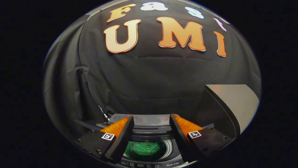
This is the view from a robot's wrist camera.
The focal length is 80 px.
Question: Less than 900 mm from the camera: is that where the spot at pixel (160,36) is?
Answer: Yes

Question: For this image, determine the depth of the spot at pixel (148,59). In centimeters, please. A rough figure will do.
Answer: 50 cm

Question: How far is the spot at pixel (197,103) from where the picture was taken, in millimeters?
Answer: 648 mm

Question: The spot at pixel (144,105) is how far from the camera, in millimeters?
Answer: 688 mm

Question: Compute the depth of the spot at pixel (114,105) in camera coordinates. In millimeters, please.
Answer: 722 mm

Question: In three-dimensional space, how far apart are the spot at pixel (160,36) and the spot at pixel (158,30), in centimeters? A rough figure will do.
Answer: 6 cm

